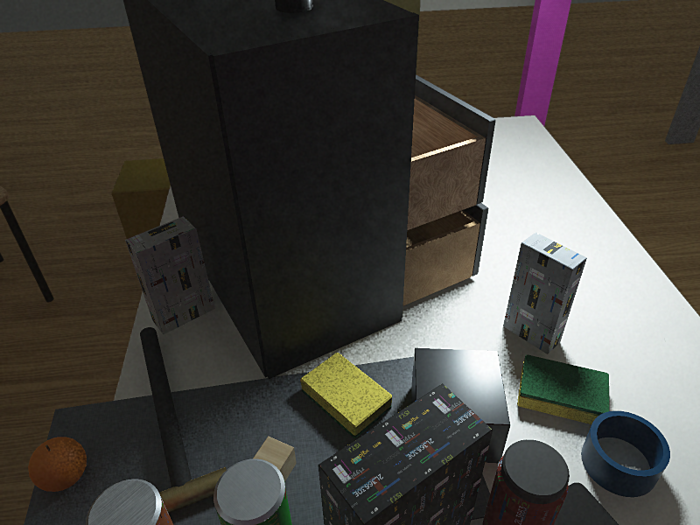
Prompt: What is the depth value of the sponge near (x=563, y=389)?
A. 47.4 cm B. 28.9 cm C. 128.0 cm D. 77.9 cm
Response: D. 77.9 cm

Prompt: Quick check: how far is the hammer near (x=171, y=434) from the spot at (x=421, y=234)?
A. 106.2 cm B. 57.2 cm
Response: B. 57.2 cm

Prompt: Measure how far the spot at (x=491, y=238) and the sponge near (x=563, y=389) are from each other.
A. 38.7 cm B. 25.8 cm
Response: A. 38.7 cm

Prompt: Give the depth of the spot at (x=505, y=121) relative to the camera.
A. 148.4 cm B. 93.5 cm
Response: A. 148.4 cm

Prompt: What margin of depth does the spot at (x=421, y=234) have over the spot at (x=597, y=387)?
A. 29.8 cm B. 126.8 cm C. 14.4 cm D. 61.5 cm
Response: A. 29.8 cm

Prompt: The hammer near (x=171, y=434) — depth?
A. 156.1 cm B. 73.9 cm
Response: B. 73.9 cm

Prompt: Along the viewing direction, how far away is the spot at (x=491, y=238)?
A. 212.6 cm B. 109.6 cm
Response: B. 109.6 cm

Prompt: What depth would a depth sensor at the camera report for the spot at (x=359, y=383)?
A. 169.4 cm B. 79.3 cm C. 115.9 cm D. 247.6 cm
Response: B. 79.3 cm

